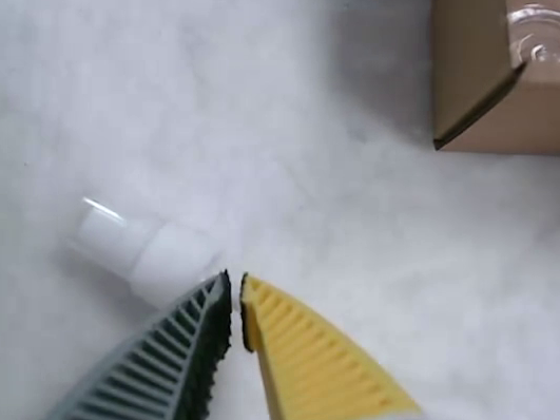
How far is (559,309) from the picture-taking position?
0.154 m

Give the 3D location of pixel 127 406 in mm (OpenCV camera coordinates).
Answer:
(-27, 35, 84)

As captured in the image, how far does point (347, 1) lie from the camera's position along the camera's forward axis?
17.1 centimetres

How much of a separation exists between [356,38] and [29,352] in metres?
0.152

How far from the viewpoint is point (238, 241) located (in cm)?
15.6

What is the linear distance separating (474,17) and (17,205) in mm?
151

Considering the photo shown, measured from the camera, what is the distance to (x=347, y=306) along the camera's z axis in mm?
153

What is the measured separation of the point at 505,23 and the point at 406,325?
0.091 metres

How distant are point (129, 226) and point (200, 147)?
36 mm

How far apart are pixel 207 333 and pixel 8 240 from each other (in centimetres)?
8.8

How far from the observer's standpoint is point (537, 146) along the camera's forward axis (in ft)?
0.491

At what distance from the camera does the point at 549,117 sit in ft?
0.407

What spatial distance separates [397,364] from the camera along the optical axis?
5.94 inches

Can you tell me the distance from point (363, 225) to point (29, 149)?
116 mm

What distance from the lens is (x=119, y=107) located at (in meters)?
0.163

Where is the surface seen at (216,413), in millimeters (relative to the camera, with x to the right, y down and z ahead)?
(-20, 63, 149)

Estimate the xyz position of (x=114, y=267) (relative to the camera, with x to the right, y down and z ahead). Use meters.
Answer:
(-0.052, 0.018, 0.148)

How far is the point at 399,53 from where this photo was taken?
0.168 m
